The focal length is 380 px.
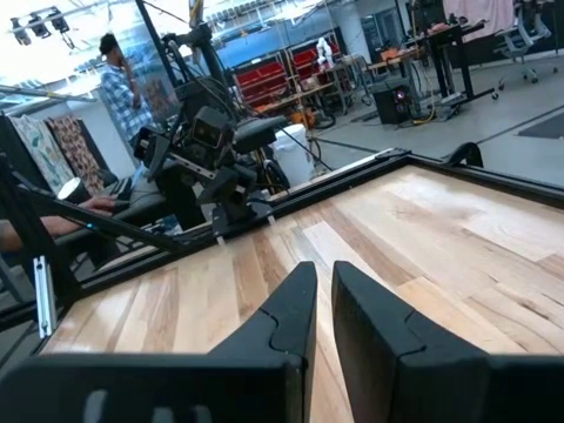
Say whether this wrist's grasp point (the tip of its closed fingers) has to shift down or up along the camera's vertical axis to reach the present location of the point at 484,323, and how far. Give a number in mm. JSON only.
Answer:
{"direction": "down", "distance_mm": 74}

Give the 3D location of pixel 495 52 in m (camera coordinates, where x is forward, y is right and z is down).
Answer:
(5.136, 2.904, -2.170)

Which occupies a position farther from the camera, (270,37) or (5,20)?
(270,37)

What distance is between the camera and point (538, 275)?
13.64 inches

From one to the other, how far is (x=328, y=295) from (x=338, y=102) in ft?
18.349

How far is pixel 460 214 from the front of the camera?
514 millimetres

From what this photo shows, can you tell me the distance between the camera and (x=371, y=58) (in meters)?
5.500

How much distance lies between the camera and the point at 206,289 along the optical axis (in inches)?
21.85

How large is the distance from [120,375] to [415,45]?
18.566 feet

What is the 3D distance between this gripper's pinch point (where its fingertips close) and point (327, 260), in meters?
0.405

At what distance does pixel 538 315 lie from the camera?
30.1 cm

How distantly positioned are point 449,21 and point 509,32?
865 millimetres

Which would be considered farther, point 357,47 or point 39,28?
point 357,47

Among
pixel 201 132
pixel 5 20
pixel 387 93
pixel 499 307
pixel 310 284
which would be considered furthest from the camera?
pixel 387 93

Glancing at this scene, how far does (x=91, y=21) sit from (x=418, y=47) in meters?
3.979

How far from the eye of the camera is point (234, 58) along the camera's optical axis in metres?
5.055

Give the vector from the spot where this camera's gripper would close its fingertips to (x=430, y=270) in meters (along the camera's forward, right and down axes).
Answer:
(0.302, 0.149, 0.045)

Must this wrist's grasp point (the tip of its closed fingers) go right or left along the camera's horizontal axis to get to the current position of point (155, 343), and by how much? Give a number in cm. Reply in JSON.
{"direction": "left", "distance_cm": 16.3}

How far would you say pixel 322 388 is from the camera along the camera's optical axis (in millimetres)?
307

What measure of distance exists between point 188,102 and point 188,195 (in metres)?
0.599

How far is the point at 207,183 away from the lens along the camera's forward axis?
0.599 m

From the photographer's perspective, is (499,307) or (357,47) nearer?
(499,307)

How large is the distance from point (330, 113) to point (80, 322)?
537.5 centimetres

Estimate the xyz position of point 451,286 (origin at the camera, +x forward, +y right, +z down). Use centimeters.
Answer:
(37.5, 16.9, 7.4)

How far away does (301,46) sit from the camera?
5239mm

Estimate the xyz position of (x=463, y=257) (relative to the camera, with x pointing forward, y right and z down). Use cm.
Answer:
(41.4, 19.9, 5.1)

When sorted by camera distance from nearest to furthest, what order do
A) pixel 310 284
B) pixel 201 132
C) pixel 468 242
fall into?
pixel 310 284, pixel 468 242, pixel 201 132
